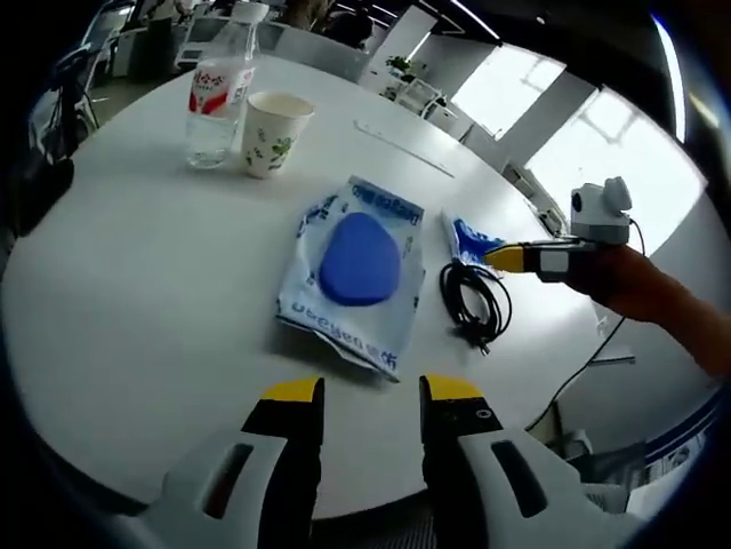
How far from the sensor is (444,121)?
113.70 inches

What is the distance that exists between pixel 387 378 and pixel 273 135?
0.726ft

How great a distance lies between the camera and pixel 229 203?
183mm

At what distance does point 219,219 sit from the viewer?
170 millimetres

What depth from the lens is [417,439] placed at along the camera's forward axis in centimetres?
15.2

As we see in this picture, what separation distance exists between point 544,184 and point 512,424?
289.4cm

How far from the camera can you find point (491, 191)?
2.447 feet

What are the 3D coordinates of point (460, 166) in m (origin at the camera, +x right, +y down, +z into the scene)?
(0.284, -0.343, 0.691)

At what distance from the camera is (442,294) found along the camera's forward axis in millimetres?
263

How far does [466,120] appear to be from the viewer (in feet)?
10.38

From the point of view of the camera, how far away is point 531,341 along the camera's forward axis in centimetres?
32.6

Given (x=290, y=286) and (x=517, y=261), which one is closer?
(x=290, y=286)

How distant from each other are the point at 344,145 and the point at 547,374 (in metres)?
0.51

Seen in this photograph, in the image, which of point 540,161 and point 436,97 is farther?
point 436,97

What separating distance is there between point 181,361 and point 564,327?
0.72 m

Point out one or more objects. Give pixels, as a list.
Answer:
- tabletop [149, 297]
- black cable [474, 305]

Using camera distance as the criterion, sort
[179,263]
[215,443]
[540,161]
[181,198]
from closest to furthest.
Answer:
1. [215,443]
2. [179,263]
3. [181,198]
4. [540,161]

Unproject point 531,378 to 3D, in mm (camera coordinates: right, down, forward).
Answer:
(233, 154, 274)
